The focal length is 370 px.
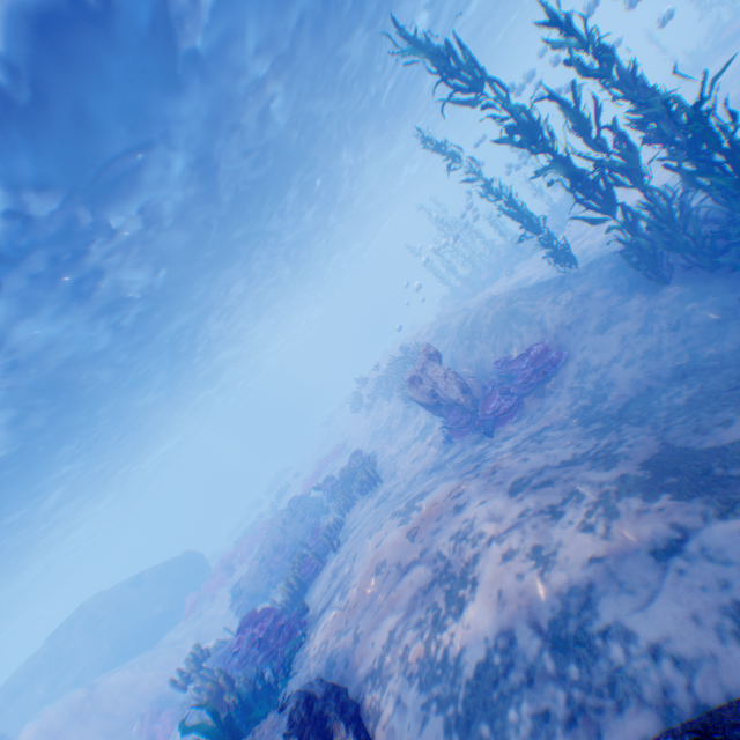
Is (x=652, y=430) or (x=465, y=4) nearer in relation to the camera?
(x=652, y=430)

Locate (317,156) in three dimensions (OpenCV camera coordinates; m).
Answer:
(-2.79, -11.33, 19.66)

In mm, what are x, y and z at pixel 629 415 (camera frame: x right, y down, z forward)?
(4566, 803, 6508)

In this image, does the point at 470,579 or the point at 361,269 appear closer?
the point at 470,579

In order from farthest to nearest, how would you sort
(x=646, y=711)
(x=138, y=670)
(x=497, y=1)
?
(x=497, y=1)
(x=138, y=670)
(x=646, y=711)

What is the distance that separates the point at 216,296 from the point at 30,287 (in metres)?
12.0

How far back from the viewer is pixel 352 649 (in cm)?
571

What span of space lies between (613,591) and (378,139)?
28.4 meters

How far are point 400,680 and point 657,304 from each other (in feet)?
27.9

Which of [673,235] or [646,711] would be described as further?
[673,235]

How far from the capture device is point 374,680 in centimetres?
485

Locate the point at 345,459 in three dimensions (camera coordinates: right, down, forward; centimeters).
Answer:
(-161, 582, 2403)

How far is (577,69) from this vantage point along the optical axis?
6160 millimetres

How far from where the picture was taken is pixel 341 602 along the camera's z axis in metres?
7.25

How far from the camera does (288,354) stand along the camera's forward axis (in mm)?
76125

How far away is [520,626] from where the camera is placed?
374 centimetres

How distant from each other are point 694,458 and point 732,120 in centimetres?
501

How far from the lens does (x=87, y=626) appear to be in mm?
24766

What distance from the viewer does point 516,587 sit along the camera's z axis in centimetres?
411

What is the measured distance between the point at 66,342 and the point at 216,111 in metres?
9.99

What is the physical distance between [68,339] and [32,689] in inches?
1002

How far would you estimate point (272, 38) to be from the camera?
36.9 ft

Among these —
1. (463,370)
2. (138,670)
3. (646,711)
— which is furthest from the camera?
(138,670)
